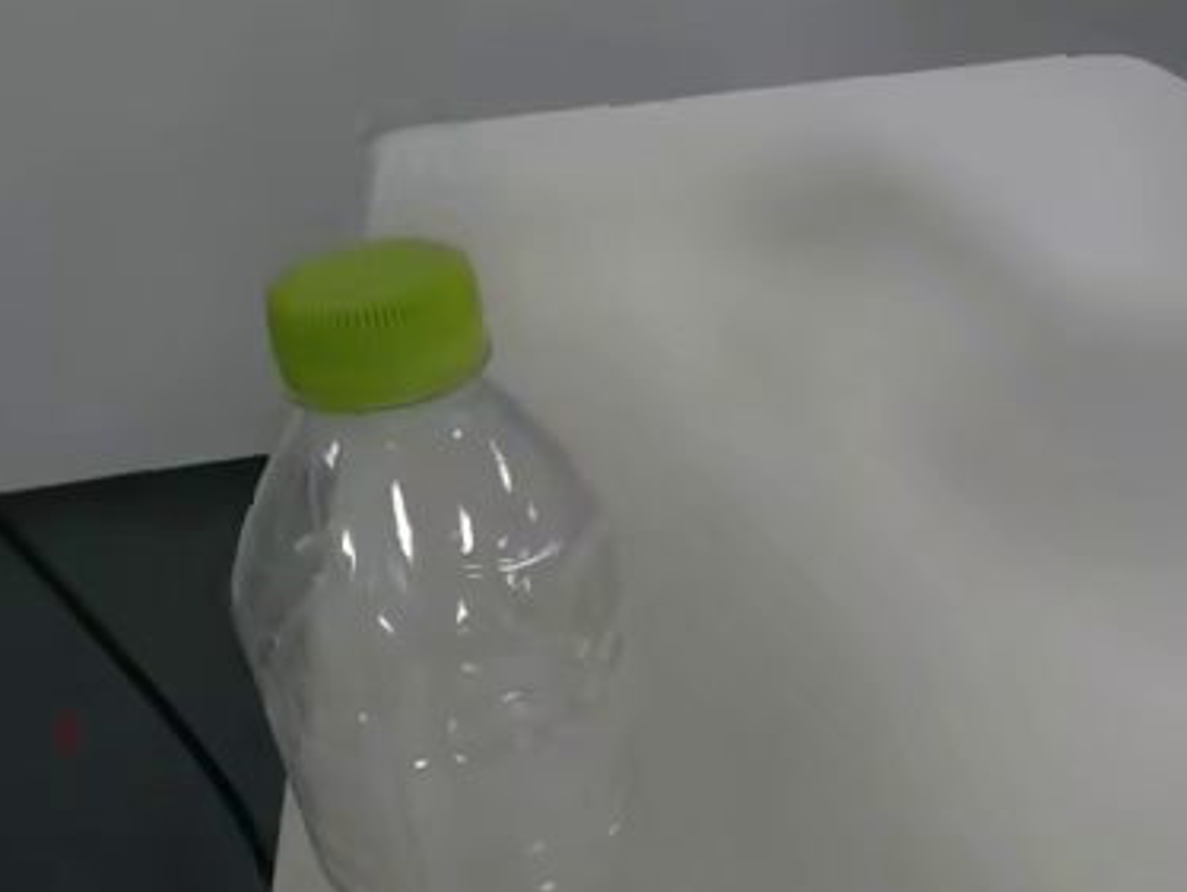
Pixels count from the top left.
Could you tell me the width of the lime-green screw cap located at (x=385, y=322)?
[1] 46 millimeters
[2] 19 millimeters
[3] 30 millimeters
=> 3
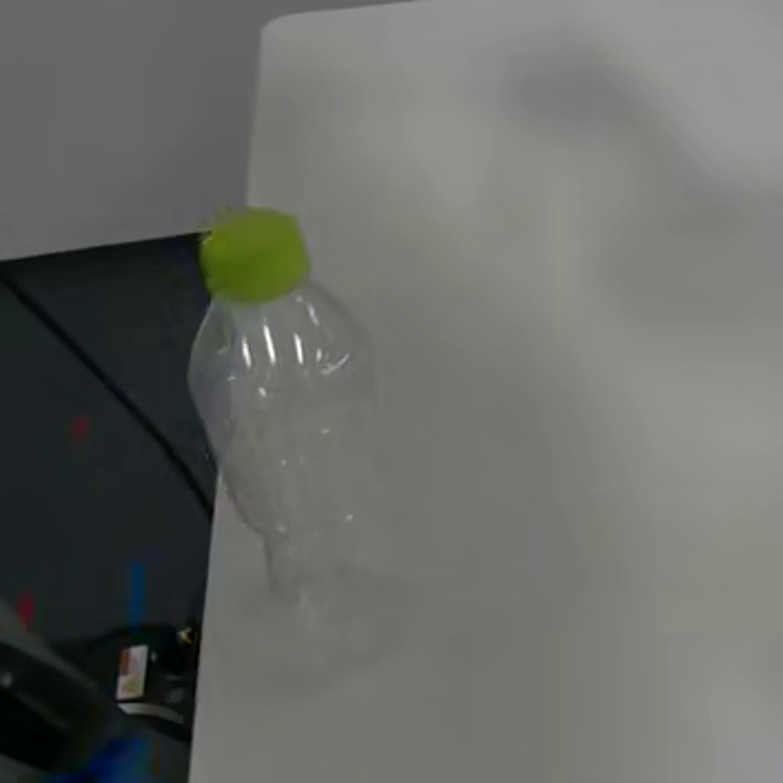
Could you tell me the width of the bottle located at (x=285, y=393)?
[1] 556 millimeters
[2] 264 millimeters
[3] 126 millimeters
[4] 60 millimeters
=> 4
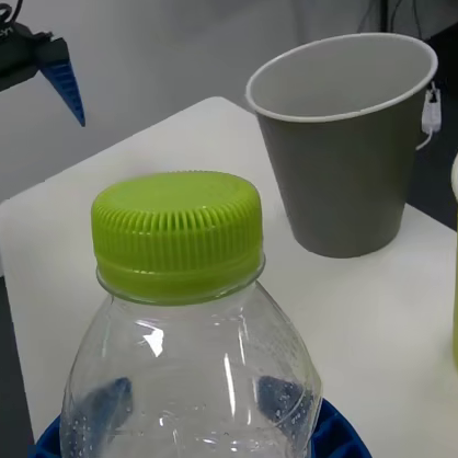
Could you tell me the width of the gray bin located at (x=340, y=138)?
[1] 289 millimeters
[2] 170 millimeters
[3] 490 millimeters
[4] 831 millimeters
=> 2
